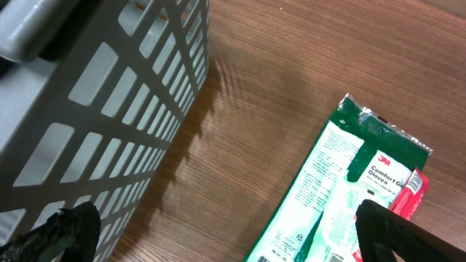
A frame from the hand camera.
### If the packet at [358, 137] were nudged away from the picture's centre line, which way would it travel, left or right? Answer in JSON.
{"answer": "right"}

### If grasping right here misses the packet at [358, 137], was the gripper too far to the right or left in the camera view? Answer in JSON.
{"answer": "left"}

### Within the frame, could more equal-width items be lined up side by side to the left of the grey slotted basket at [95, 105] than to its right? Answer in JSON.
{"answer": "no"}

